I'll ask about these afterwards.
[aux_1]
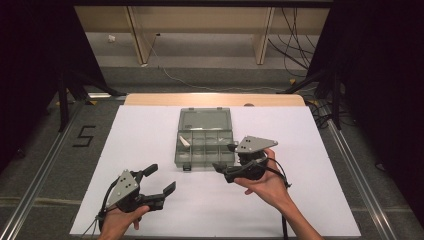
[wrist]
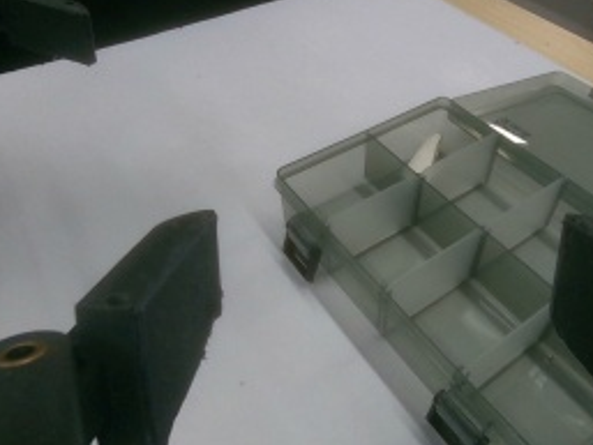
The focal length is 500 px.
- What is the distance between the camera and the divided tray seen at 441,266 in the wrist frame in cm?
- 23.9 centimetres from the camera.
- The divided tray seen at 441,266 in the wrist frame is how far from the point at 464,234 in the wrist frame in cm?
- 3.1 centimetres or so.
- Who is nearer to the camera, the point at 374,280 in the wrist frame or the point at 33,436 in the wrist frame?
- The point at 33,436 in the wrist frame, I think.
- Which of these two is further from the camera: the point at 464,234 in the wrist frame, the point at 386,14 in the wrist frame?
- Probably the point at 386,14 in the wrist frame.
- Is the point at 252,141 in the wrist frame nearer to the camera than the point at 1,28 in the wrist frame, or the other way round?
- The point at 1,28 in the wrist frame is closer to the camera.
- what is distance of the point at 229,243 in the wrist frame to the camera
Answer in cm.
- The camera is 30.1 centimetres from the point at 229,243 in the wrist frame.
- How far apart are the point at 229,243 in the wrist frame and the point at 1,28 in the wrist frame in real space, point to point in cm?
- I get 15.1 centimetres.
